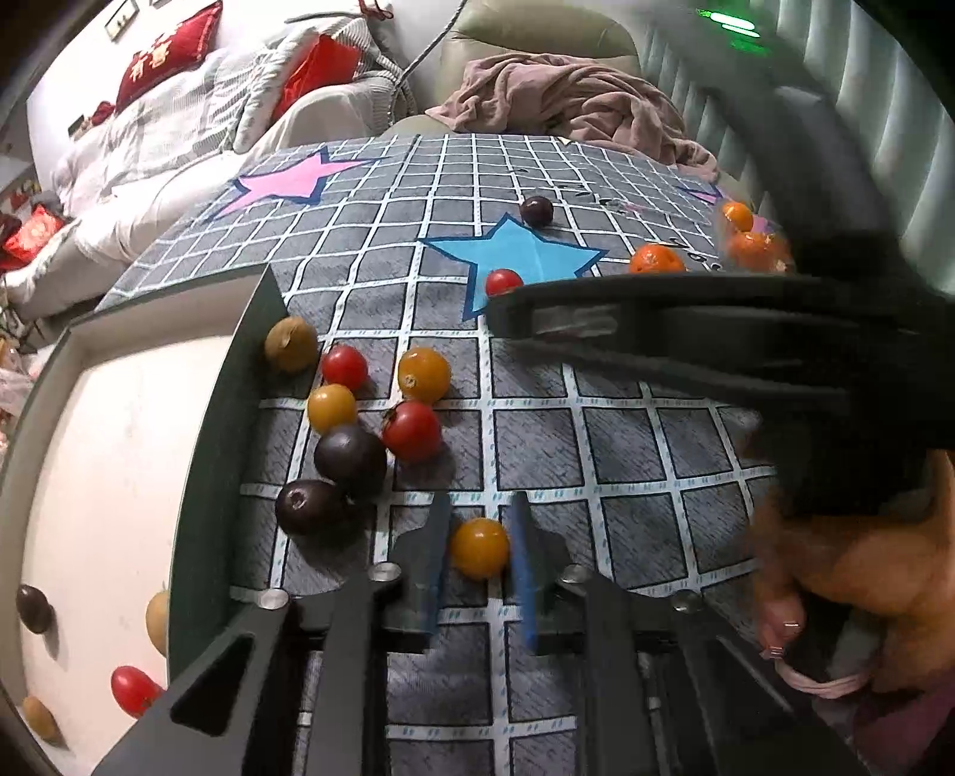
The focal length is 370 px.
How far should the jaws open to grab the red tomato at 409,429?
0.8 inches
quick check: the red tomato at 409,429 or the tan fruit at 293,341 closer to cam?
The red tomato
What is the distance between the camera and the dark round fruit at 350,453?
4.7 inches
